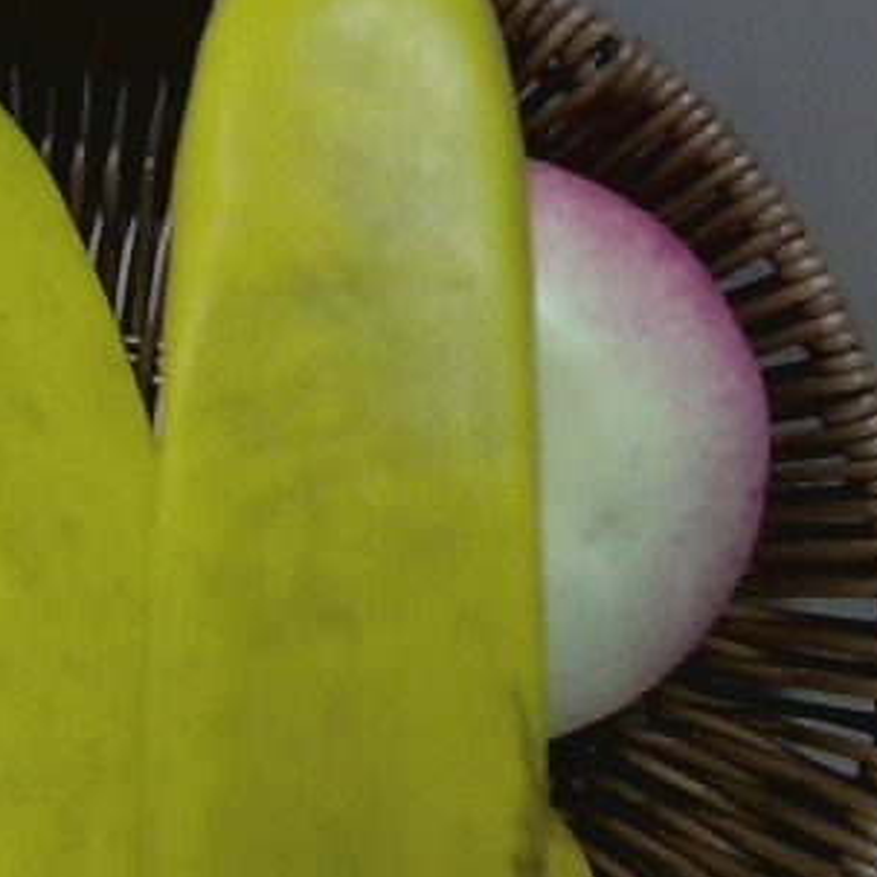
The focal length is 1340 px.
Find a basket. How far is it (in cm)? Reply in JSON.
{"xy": [739, 802], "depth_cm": 21.5}
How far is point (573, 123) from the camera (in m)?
0.20
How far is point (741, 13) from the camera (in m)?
0.23
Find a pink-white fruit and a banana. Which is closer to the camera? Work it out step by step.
Pink-white fruit: pixel (649, 381), depth: about 15.4 cm
Banana: pixel (347, 802), depth: about 12.0 cm
Depths: 12.0 < 15.4
Answer: banana
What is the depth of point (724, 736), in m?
0.22
